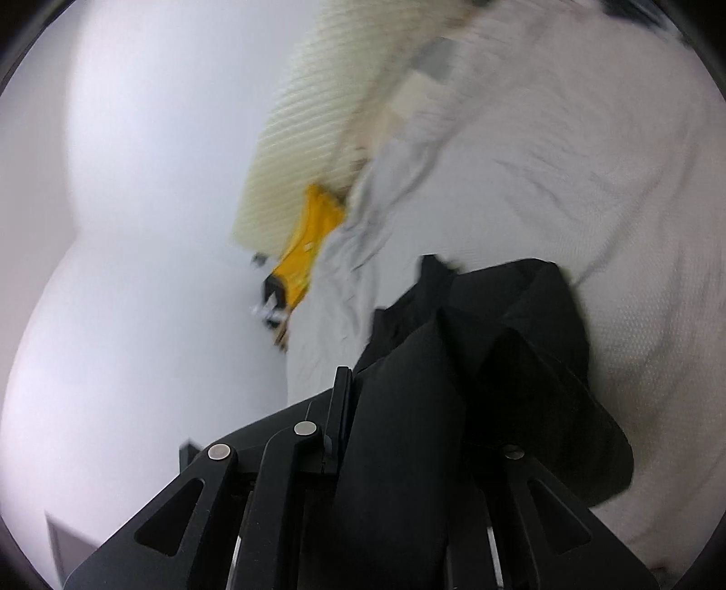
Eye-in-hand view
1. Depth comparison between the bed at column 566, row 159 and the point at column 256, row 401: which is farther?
The farther one is the point at column 256, row 401.
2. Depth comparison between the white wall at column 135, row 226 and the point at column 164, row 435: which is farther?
The farther one is the white wall at column 135, row 226.
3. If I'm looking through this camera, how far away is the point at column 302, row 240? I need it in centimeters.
I'd say 138.7 centimeters.
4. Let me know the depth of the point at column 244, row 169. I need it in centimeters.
About 125.3 centimeters.
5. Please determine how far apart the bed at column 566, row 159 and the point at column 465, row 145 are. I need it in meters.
~0.274 meters
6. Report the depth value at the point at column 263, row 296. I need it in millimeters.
That's 2020 millimeters.
